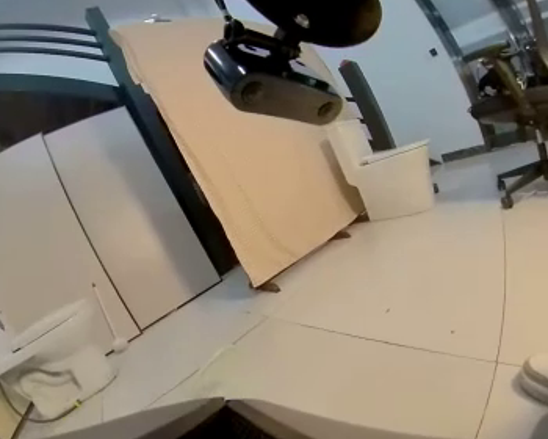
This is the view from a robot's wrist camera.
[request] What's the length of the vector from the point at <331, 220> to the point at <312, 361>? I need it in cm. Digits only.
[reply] 98.2
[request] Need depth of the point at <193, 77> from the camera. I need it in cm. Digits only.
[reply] 120.5
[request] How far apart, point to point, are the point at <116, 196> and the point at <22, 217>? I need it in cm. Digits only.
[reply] 63.2
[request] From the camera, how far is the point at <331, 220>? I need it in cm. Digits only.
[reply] 142.8
